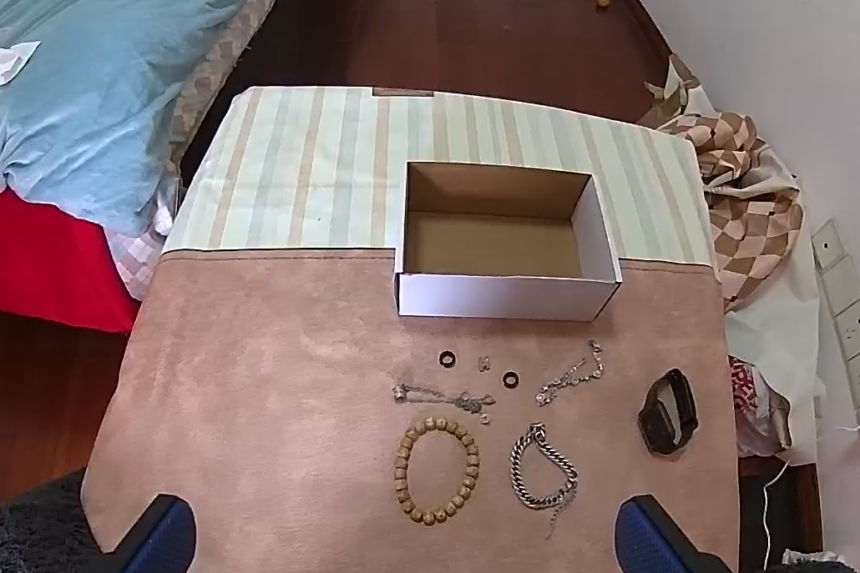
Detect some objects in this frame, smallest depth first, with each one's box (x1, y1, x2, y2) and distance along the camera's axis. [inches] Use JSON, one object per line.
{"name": "silver necklace", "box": [510, 422, 579, 538], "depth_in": 15.8}
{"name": "silver necklace", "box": [392, 383, 495, 425], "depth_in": 16.4}
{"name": "white cardboard box", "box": [395, 161, 622, 321], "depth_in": 18.8}
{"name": "brown checkered cloth", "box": [640, 55, 803, 308], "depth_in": 30.3}

